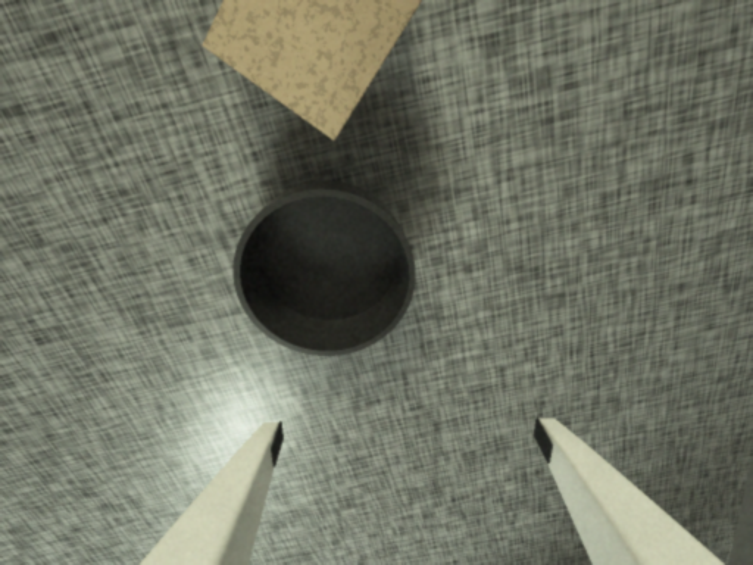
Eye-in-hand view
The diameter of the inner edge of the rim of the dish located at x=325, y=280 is 0.091 meters.
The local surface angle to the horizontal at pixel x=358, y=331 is 88 deg.
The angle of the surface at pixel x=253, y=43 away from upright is 90 deg.
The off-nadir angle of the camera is 25 deg.
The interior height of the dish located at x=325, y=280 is 0.034 meters.
